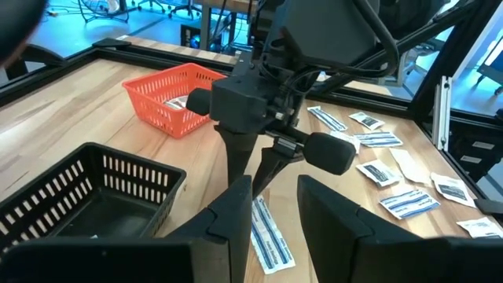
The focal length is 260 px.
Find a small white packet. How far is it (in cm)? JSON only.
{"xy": [365, 120], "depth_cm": 54.1}
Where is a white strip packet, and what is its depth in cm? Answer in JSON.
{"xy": [407, 165], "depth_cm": 43.1}
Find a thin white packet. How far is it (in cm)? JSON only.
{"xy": [451, 188], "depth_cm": 39.6}
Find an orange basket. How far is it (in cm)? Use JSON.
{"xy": [154, 89], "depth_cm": 42.9}
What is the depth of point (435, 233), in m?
0.32
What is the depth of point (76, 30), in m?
3.05
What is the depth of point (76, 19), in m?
3.38
